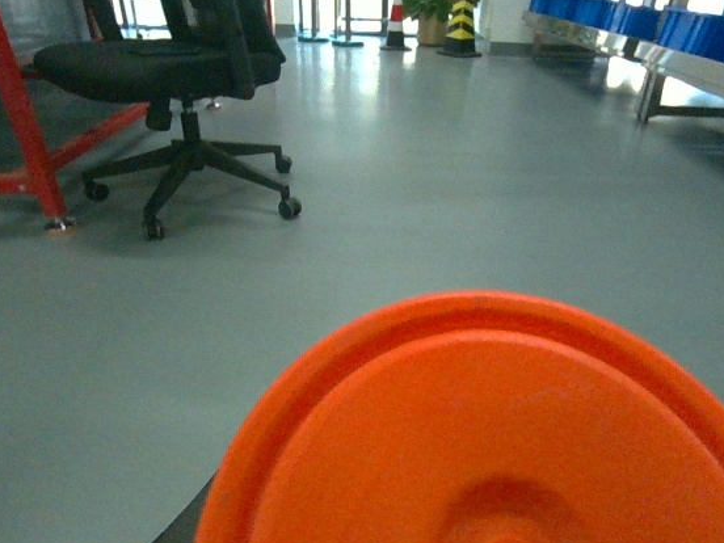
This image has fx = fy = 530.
The camera sees the capacitor seen at (501, 466) at a depth of 0.09 m.
The camera sees the surface at (189, 3) at a depth of 1.62 m.
The camera sees the surface at (81, 222) at a depth of 1.51 m.
The camera sees the surface at (526, 523) at a depth of 0.09 m.
The camera sees the surface at (525, 475) at a depth of 0.08 m.
The camera sees the surface at (655, 49) at a depth of 2.22 m.
